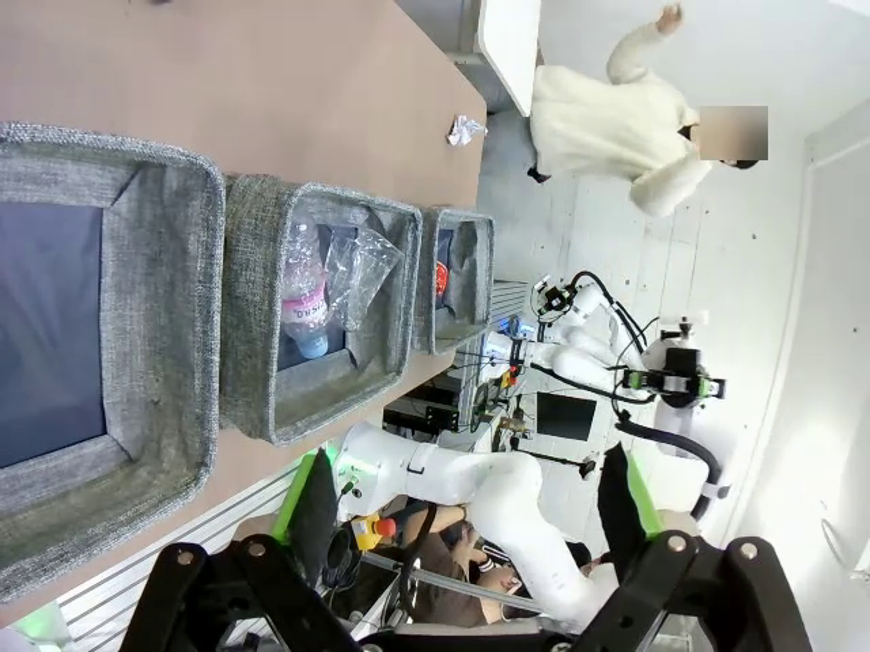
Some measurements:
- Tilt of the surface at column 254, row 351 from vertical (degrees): 3°
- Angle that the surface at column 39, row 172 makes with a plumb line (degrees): 80°
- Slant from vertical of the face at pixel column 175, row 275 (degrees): 7°
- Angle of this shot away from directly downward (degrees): 72°
